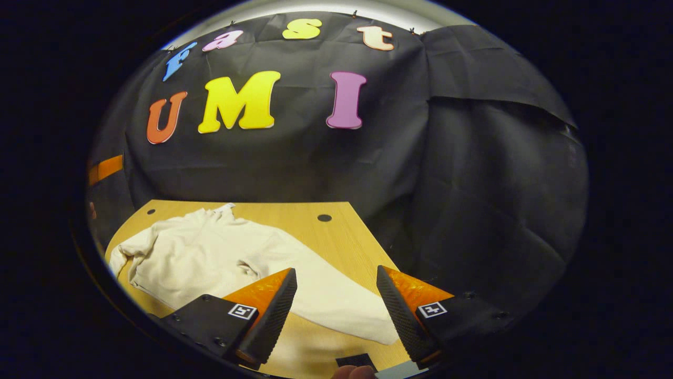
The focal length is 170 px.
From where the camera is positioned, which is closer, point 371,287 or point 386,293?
point 386,293

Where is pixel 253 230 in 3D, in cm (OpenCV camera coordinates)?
(-26.6, 13.1, 47.8)

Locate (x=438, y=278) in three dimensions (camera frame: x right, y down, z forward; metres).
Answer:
(0.454, 0.432, 0.569)

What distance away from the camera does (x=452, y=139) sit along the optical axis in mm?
562

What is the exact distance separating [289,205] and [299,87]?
0.577 m

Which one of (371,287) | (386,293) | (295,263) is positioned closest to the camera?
(386,293)

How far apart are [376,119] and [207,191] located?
0.878 meters

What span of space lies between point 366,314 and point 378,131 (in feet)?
2.469

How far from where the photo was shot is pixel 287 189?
72.8 centimetres

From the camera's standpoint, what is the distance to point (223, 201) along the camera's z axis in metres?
0.677

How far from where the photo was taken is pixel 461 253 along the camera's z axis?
495mm

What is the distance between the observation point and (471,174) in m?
0.489

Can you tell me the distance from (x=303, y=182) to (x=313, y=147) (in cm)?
18.0

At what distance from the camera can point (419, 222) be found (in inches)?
29.45

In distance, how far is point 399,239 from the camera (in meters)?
0.886

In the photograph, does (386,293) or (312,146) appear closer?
(386,293)

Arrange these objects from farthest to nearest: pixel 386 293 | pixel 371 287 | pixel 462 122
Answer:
1. pixel 462 122
2. pixel 371 287
3. pixel 386 293

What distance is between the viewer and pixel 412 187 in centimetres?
80.6

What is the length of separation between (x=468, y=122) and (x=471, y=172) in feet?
0.773

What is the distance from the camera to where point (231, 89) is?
48.3 cm

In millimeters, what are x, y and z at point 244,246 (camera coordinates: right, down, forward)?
(-255, 163, 395)

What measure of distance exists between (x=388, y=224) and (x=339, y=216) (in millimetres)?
366
